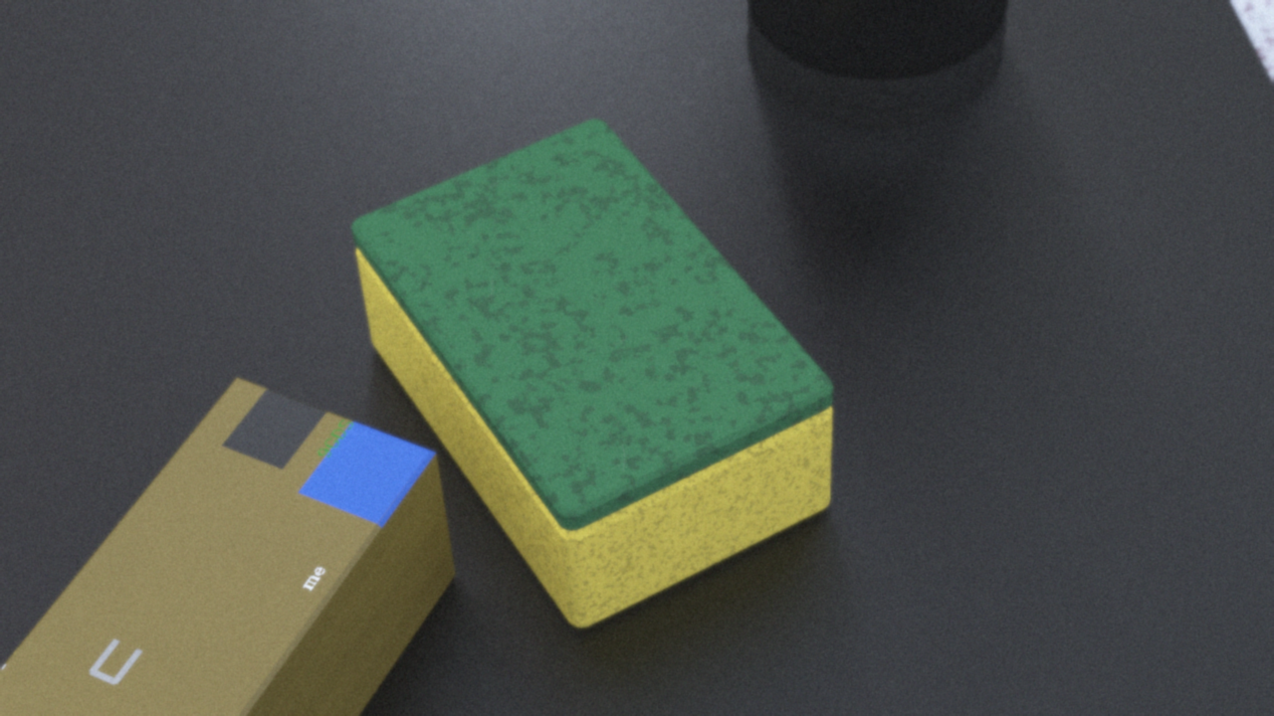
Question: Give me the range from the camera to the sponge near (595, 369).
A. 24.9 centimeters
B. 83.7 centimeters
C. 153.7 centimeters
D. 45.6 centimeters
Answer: D.

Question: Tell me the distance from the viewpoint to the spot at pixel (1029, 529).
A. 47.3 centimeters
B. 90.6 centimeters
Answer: A.

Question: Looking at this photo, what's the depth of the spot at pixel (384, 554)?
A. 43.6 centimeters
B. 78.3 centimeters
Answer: A.

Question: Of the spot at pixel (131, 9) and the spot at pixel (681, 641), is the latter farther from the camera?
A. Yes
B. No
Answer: B.

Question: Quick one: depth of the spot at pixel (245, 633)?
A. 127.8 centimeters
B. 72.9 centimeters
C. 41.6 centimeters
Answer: C.

